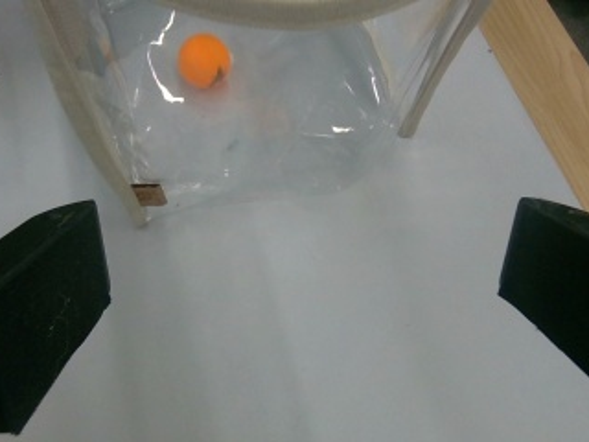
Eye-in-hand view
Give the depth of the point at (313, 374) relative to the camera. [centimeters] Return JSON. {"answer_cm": 27.2}
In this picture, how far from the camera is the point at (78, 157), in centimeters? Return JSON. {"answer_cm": 30.2}
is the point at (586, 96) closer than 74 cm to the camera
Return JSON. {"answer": true}
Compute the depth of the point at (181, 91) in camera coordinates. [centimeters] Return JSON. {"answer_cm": 32.7}
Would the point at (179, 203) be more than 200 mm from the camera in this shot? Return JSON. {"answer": true}
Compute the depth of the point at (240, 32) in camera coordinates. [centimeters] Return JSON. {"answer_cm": 34.8}
